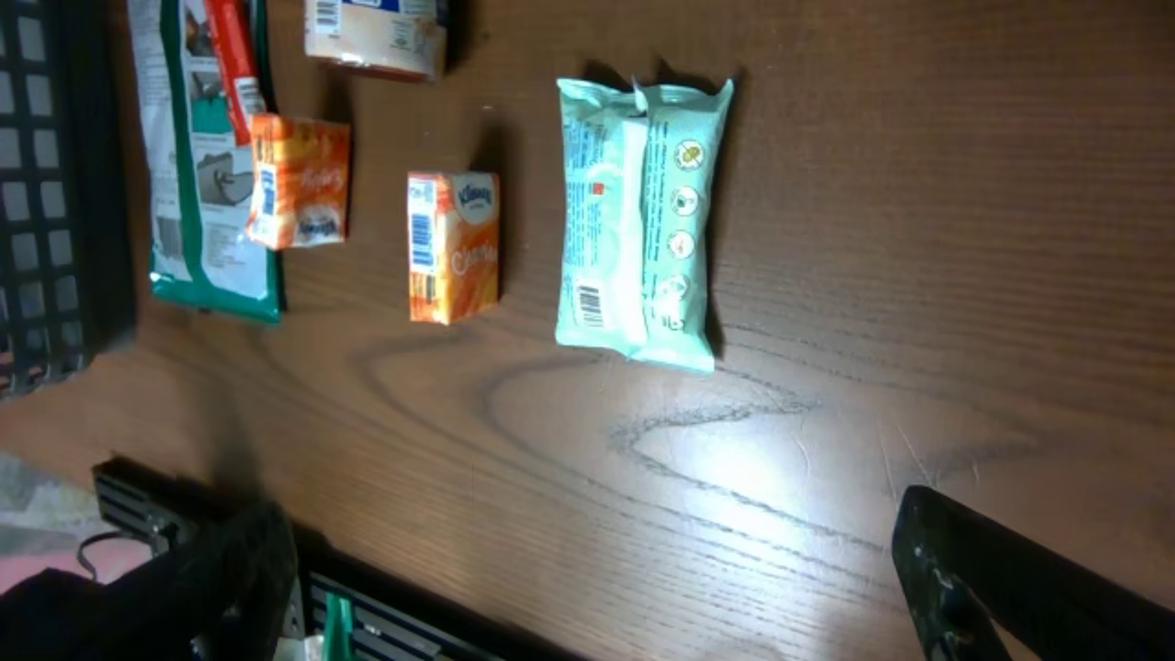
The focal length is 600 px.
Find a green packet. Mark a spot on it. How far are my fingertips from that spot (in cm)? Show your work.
Where the fingertips would meet: pixel (580, 547), depth ≈ 9.5 cm
Green packet: pixel (643, 134), depth ≈ 25.5 cm
Forward = object depth - fingertip depth = 25.5 - 9.5 = 16.0 cm
Right of the fingertips ≈ 2.7 cm
Down from the fingertips ≈ -11.8 cm
Straight-line distance = √(forward² + right² + down²) = √(16.0² + 2.7² + (-11.8)²) = 20.1 cm
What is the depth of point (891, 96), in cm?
23.5
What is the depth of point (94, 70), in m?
0.438
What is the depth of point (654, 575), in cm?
33.6
